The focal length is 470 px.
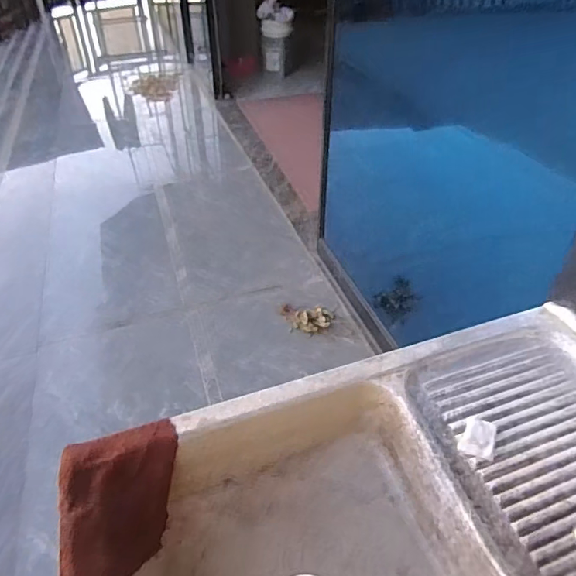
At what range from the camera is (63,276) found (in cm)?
195.8

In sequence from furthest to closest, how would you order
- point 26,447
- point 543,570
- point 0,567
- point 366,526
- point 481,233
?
point 481,233 → point 26,447 → point 0,567 → point 366,526 → point 543,570

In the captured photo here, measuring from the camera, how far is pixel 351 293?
189.2 centimetres

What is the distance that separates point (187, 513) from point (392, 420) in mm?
356

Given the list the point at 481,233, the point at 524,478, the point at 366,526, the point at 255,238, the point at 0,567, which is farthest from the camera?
the point at 255,238

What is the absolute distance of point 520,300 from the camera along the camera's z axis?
6.144 feet

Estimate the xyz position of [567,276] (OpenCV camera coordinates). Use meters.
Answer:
(0.497, -0.020, 0.828)

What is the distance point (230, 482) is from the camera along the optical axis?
0.770m

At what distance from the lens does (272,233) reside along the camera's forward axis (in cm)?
224.9

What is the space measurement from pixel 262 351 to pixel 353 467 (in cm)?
96.1

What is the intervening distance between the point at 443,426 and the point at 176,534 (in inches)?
17.25

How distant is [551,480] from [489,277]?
1.419 m

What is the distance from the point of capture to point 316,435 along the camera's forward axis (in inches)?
31.64

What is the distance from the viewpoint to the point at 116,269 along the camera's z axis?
2.042 meters

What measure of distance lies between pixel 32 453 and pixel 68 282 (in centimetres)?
77.5

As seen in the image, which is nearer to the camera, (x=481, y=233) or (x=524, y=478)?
(x=524, y=478)

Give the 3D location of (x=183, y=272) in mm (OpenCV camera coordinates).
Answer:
(-454, -69, 2032)

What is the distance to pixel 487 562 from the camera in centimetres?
59.7

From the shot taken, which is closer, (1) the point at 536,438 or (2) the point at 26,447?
(1) the point at 536,438

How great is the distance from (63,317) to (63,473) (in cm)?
134.4

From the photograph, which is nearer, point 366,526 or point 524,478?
point 524,478

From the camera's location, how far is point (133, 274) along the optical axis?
202.0 cm

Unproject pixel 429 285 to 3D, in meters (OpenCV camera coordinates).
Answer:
(0.599, -0.011, 1.975)
